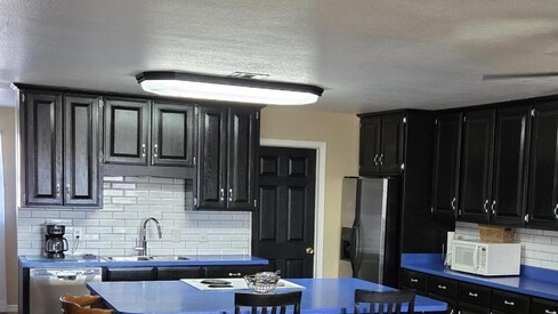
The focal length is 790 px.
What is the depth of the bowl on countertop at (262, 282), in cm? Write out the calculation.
Endpoints: (245, 281), (280, 278)
Actual span ≈ 23.0 cm
Span in pixels = √((280 - 245)² + (281 - 278)²) = 35 px
Depth = focal length × actual span / span in pixels = 790 × 23.0 / 35 = 519.1 cm
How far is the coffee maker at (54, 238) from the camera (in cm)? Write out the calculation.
Endpoints: (55, 223), (55, 258)
Actual span ≈ 32.1 cm
Span in pixels = 258 - 223 = 35 px
Depth = focal length × actual span / span in pixels = 790 × 32.1 / 35 = 724.5 cm
